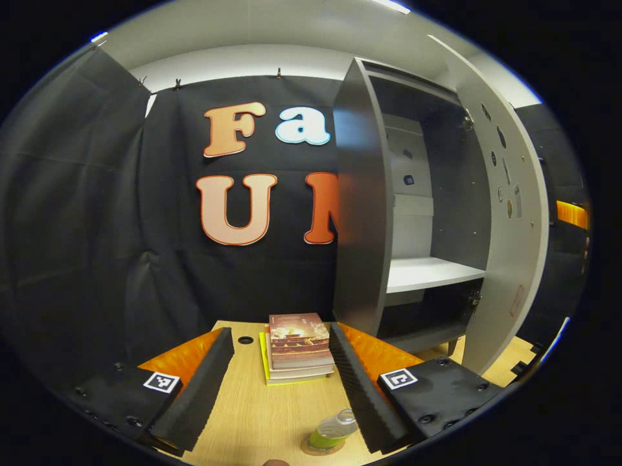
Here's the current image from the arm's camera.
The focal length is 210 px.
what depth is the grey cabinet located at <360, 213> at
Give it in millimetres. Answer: ~485 mm
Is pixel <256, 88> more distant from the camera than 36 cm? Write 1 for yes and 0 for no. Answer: 1
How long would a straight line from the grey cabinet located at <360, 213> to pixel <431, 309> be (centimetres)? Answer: ~49.6 cm
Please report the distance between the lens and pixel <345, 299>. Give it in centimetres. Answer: ~56.0 cm
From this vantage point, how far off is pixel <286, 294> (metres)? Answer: ~0.795 m
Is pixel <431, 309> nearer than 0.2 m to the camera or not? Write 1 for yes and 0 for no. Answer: 0
